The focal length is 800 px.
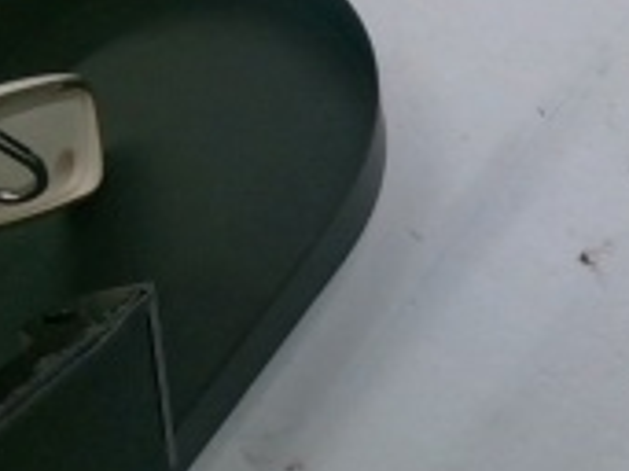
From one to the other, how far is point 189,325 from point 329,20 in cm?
11.8

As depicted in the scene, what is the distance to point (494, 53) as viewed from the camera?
0.29 m

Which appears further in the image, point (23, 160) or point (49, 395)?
point (23, 160)

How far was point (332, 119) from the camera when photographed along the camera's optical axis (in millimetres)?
289

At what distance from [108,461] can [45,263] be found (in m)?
0.21

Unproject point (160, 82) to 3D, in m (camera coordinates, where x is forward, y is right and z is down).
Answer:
(0.308, -0.054, -0.055)

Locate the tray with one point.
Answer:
(362, 149)

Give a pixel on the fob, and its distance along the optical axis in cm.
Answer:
(5, 160), 24.9 cm

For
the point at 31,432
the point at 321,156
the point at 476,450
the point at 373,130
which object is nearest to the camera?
the point at 31,432

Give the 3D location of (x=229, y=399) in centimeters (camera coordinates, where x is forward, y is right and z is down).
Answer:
(24.6, -2.4, 4.9)

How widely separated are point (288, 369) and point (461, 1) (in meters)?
0.15

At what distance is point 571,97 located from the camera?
28.0 centimetres

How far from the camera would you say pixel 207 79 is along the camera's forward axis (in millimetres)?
306

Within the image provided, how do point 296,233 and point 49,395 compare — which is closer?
point 49,395

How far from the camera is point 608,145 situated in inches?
10.61

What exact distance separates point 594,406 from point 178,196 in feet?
0.51

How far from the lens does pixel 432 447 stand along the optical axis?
0.24 metres

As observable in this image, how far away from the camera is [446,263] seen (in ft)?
0.86

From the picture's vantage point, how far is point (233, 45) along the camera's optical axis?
0.31 meters
